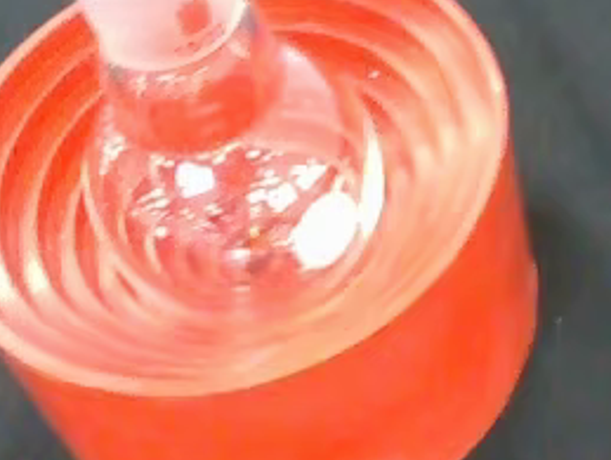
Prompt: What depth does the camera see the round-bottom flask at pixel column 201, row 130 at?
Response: about 216 mm

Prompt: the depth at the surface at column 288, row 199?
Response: about 221 mm

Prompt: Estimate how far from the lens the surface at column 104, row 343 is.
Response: about 223 mm

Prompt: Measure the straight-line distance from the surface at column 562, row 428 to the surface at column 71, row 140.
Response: about 98 mm

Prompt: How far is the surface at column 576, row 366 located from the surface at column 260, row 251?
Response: about 65 mm

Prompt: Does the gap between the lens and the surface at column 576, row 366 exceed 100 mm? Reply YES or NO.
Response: YES

